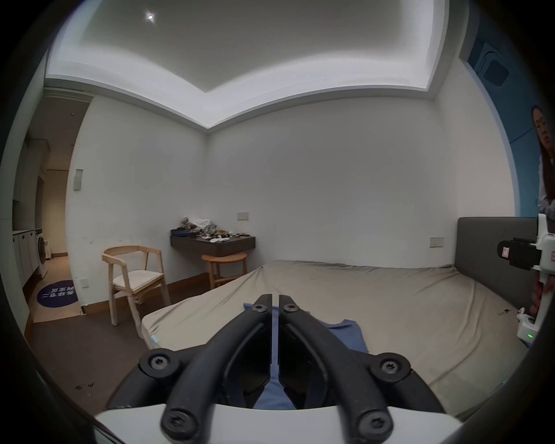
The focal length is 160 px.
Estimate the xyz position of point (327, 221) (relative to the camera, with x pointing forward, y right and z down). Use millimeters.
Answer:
(1592, 490, -13)

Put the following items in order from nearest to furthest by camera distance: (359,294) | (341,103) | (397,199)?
(359,294) → (397,199) → (341,103)

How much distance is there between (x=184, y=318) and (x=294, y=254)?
1.298 m

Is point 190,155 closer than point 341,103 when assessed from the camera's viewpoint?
No

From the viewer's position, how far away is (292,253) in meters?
1.762

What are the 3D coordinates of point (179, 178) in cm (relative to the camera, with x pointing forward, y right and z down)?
(193.0, -134.0, -59.9)

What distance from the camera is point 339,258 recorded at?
1545 mm

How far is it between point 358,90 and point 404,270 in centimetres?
189.9

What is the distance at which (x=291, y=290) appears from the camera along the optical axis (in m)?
1.018

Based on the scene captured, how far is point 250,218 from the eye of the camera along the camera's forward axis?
1982mm

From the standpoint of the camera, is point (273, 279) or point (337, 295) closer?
point (337, 295)

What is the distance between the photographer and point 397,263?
1.292m

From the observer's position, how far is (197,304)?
2.528 ft

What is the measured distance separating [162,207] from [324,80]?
8.249 ft

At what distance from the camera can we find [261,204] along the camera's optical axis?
6.265 ft

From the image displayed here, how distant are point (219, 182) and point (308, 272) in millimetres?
1694

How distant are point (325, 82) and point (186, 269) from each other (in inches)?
118.75

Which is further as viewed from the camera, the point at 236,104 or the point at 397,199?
the point at 236,104

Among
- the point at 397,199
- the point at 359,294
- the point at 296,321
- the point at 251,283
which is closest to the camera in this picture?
the point at 296,321

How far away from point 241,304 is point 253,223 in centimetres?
122.6

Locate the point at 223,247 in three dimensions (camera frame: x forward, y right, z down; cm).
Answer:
(148.6, -51.1, 23.3)

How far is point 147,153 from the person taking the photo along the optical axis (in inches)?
58.12

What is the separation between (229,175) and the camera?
211.3cm
